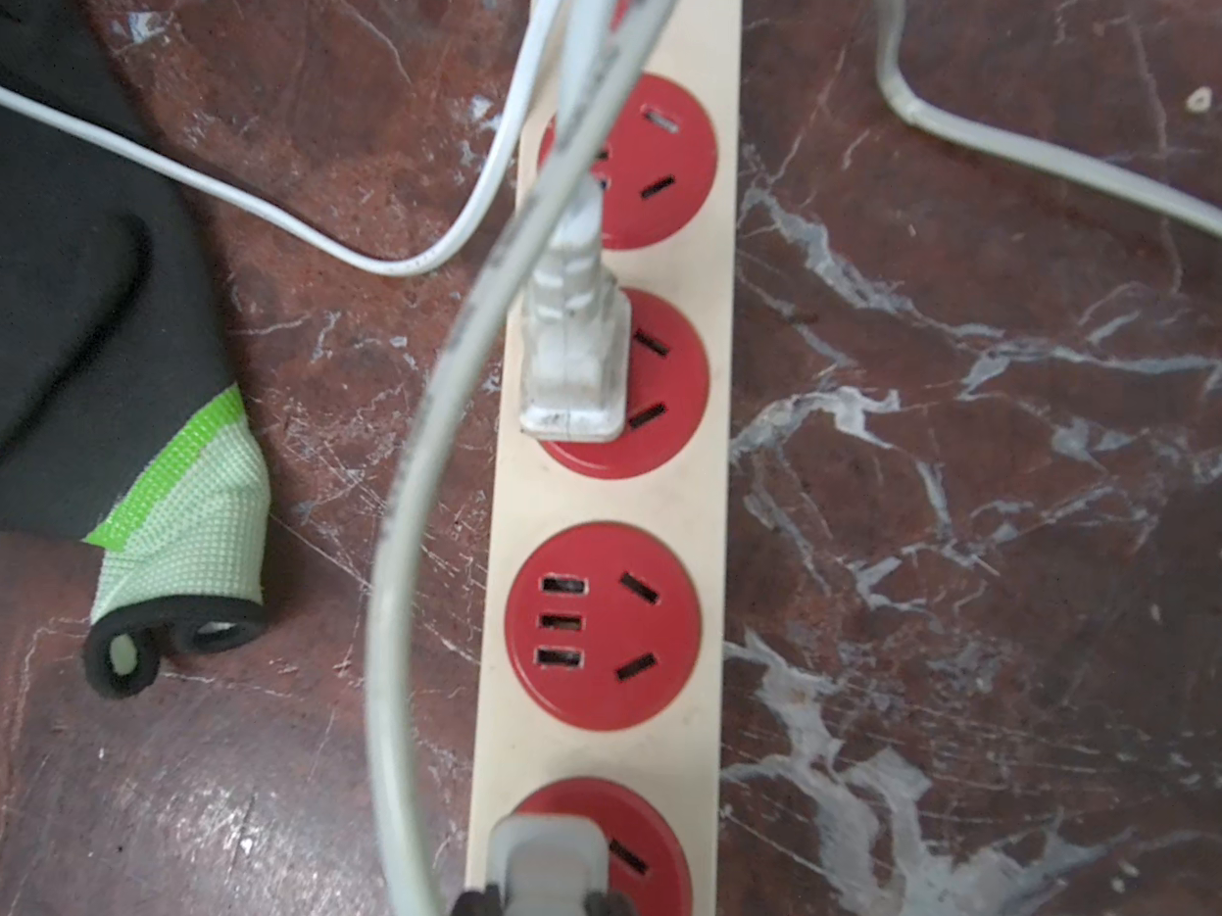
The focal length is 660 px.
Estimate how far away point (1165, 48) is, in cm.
15.6
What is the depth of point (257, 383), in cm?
17.5
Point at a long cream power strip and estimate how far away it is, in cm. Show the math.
Pixel: (536, 749)
Endpoints: (494, 494), (726, 501)
Size in the image = sqrt((726 - 494)**2 + (501 - 494)**2) = 232 px
Physical size ~ 4.5 cm
Depth = focal length * physical size / size in the image = 660 * 4.5 / 232 = 12.8 cm
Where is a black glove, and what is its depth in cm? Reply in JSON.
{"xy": [7, 244], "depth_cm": 17.7}
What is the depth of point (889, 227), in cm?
15.9
